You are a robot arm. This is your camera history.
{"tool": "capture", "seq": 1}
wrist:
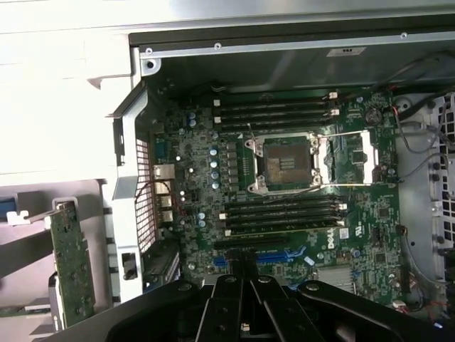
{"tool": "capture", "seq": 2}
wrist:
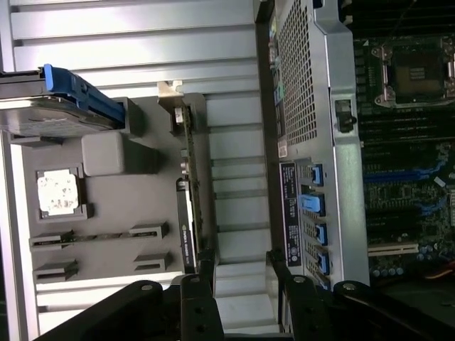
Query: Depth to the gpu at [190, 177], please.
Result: 0.256 meters
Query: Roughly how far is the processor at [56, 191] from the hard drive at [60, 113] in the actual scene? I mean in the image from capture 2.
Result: 0.140 meters
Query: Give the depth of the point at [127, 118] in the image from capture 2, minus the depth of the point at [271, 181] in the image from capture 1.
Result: -0.064 meters
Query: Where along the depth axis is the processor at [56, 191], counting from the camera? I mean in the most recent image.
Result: 0.311 meters
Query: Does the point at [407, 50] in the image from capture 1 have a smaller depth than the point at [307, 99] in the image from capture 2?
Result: No
